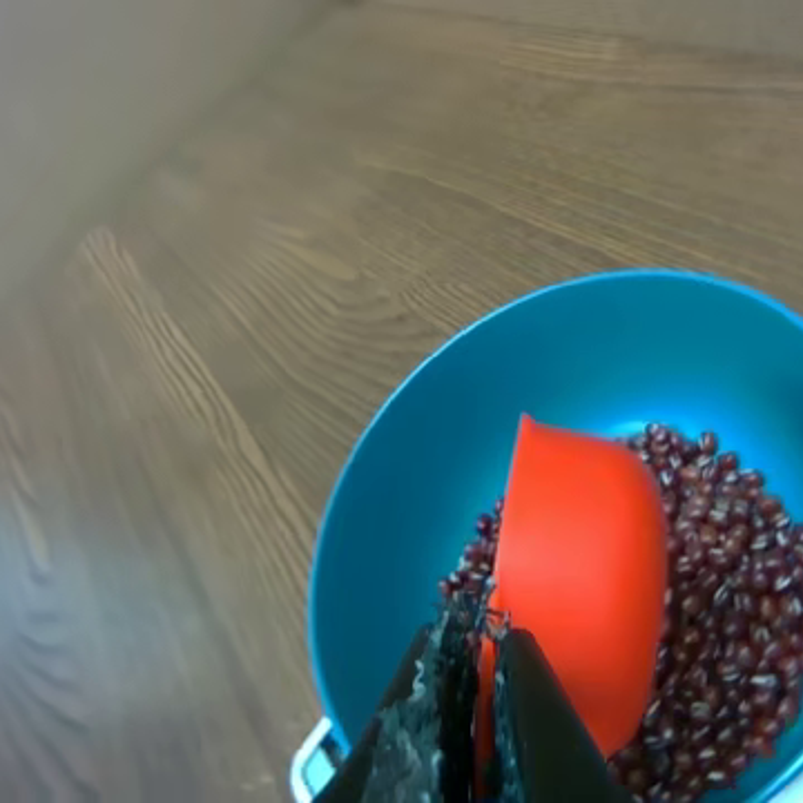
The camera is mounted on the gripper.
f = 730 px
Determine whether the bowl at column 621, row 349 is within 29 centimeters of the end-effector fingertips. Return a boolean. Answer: True
